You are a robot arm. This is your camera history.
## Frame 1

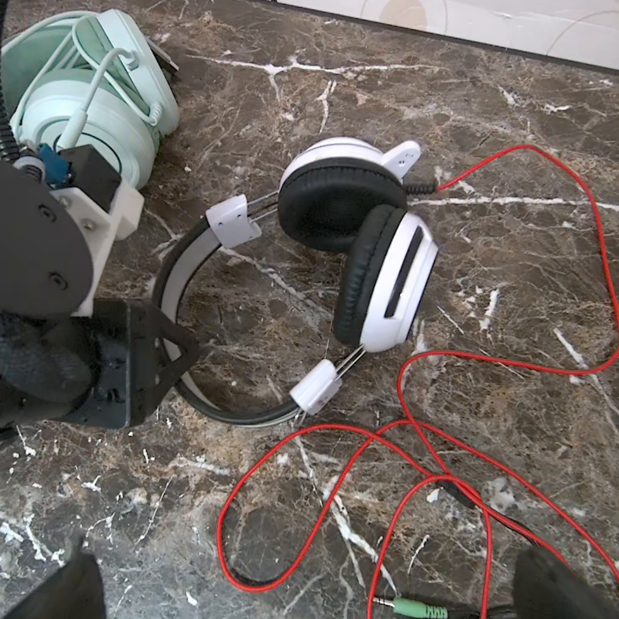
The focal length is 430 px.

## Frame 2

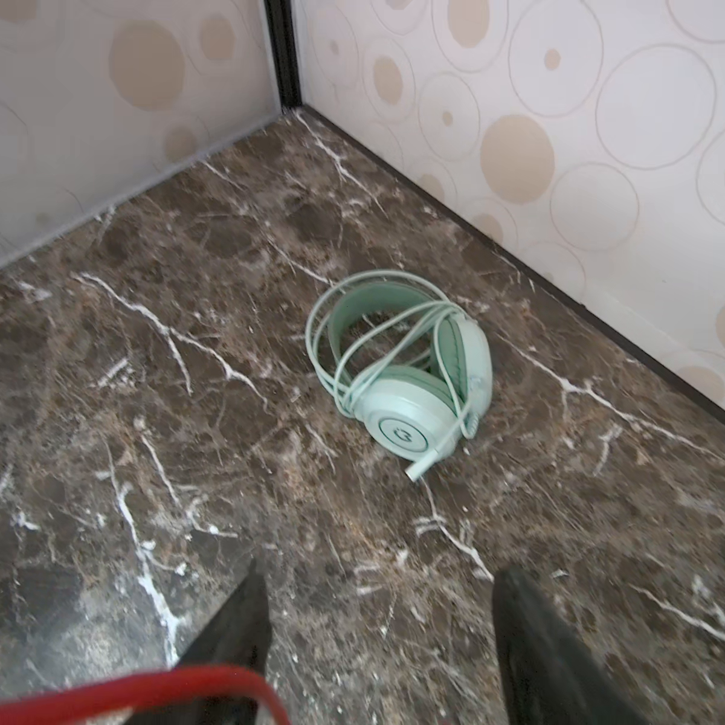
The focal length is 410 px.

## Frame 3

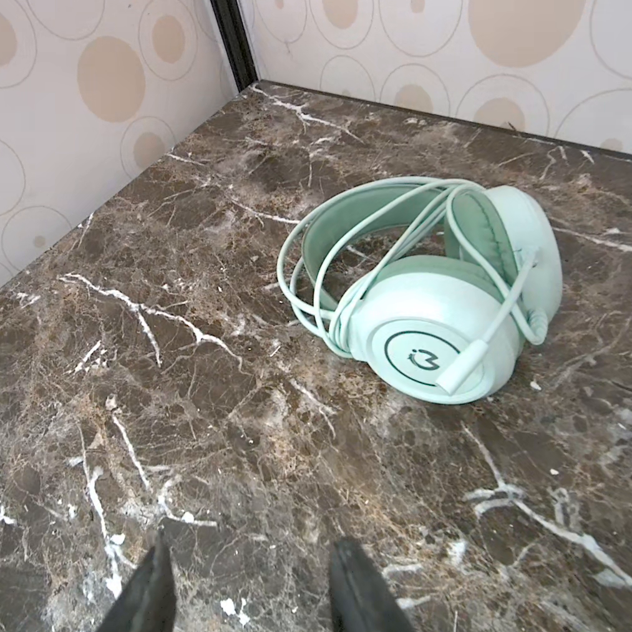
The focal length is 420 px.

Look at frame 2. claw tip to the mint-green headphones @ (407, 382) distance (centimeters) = 27.2
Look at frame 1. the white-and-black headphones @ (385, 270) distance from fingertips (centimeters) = 19.0
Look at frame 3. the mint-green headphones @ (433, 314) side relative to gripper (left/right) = right
